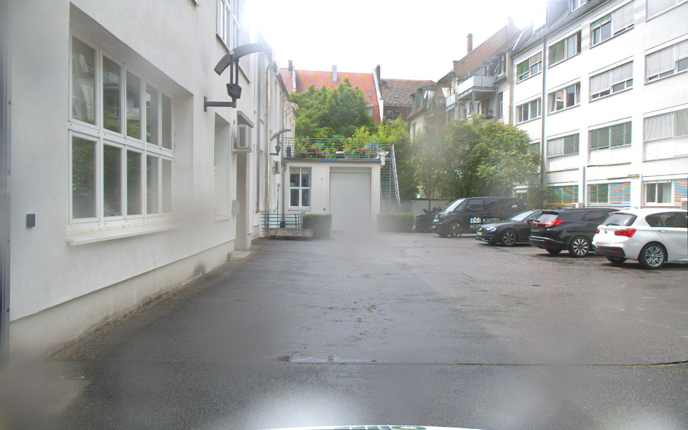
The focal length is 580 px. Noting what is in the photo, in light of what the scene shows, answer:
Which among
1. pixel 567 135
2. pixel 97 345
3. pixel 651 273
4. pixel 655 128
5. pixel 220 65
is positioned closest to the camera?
pixel 97 345

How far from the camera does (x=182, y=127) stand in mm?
10057

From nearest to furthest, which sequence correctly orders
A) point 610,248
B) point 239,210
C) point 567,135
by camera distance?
point 610,248 < point 239,210 < point 567,135

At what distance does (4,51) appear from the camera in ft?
14.1

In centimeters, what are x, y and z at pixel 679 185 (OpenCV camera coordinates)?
(1553, -115, 2720)

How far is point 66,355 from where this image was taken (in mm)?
5231

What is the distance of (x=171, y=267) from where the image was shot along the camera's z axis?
8853 mm

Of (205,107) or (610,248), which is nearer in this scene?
(205,107)

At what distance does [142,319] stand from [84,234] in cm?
125

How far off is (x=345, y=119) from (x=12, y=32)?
64.0m

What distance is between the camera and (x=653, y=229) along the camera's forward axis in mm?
14242

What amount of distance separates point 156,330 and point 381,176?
34.5m

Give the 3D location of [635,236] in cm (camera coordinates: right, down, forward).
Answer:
(704, 58, 1426)

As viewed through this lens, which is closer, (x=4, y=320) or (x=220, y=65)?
(x=4, y=320)

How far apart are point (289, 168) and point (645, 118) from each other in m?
19.3

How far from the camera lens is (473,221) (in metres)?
27.9

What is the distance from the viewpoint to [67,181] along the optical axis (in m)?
5.16

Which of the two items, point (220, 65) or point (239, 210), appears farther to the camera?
point (239, 210)

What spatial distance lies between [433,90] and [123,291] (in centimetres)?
5847

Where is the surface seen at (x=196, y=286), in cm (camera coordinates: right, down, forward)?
(-253, 118, 953)

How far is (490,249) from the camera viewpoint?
60.8ft

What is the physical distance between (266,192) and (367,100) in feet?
138

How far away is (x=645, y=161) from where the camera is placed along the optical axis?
29.6 m
